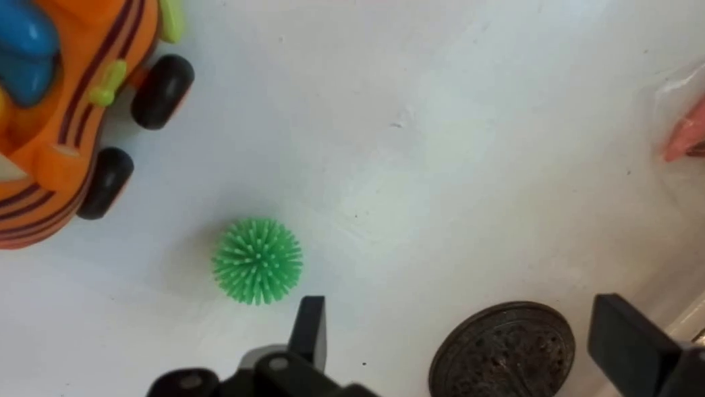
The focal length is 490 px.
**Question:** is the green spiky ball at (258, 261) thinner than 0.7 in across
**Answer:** no

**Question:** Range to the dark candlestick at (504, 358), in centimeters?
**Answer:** 29

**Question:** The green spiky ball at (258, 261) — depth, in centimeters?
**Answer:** 20

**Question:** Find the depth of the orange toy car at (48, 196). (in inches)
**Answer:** 6

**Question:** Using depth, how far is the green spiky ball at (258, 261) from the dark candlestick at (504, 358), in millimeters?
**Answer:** 161

